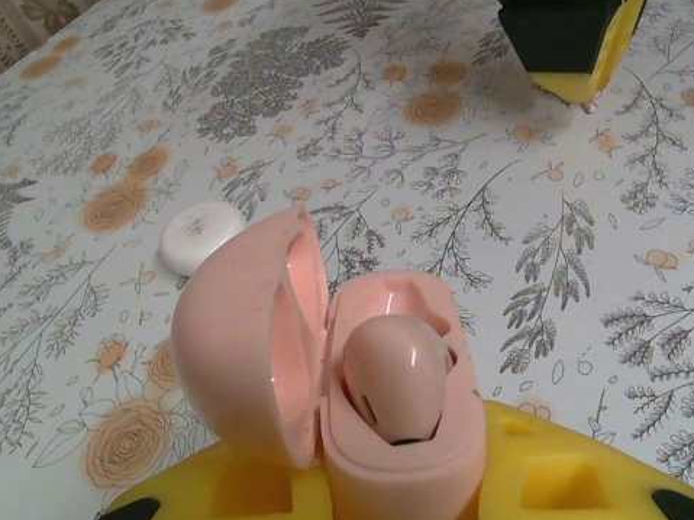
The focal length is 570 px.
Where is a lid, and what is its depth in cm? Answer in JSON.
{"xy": [238, 333], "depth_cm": 6.4}
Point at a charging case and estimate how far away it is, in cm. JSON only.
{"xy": [361, 471], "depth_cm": 6.4}
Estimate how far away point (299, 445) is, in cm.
6.7
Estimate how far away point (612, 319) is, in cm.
24.9
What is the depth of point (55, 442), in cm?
25.9
